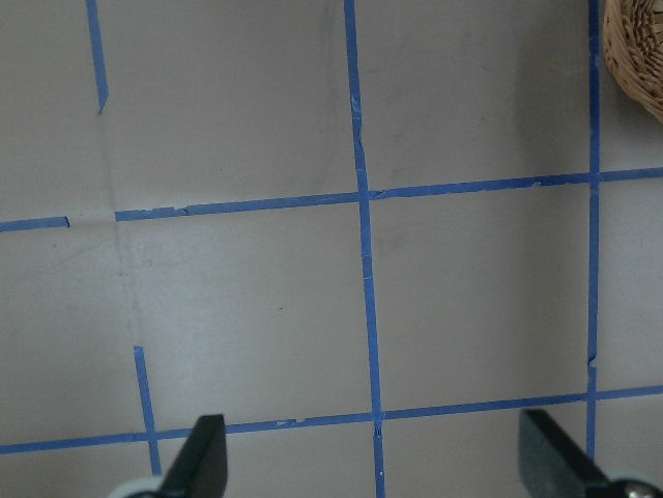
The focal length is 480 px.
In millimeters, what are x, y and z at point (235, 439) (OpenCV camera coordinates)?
(-106, 206, 524)

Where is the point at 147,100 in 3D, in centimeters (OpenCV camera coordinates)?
(-17.7, -14.4, 46.0)

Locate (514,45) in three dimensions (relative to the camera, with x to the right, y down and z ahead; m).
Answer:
(0.175, -0.197, 0.461)

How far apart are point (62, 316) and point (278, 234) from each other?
239 mm

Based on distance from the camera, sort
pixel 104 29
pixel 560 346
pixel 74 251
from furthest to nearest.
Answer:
pixel 560 346
pixel 74 251
pixel 104 29

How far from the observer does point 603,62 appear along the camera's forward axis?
0.465 meters

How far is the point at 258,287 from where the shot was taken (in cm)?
49.5

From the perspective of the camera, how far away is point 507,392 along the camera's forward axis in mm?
525

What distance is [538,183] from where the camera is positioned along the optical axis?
0.485m

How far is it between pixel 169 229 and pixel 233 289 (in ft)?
0.289

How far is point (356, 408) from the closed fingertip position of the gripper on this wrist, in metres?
0.380

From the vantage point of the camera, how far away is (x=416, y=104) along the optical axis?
1.536 feet

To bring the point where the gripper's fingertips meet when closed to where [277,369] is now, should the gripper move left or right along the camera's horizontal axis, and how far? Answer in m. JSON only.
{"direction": "left", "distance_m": 0.071}

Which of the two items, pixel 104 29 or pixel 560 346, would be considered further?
pixel 560 346

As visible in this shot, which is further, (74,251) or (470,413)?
(470,413)

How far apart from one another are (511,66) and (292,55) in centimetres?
21.1

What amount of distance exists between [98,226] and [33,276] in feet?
0.285

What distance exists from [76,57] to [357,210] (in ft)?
0.998

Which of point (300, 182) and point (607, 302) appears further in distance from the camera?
point (607, 302)

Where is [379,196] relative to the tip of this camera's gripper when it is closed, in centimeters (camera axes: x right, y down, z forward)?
(3.5, -11.2, 32.2)

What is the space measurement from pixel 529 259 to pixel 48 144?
49.5 centimetres

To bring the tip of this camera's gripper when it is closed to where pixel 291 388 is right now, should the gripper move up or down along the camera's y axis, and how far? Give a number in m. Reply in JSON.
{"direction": "down", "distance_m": 0.090}

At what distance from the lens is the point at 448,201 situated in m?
0.486

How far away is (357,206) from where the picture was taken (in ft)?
1.588

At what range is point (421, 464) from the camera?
21.14 inches

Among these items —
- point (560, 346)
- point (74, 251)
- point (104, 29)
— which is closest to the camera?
point (104, 29)

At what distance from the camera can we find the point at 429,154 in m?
0.477
